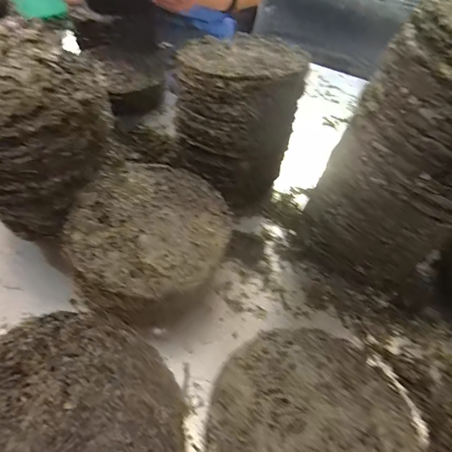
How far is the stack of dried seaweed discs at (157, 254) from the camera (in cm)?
52.3
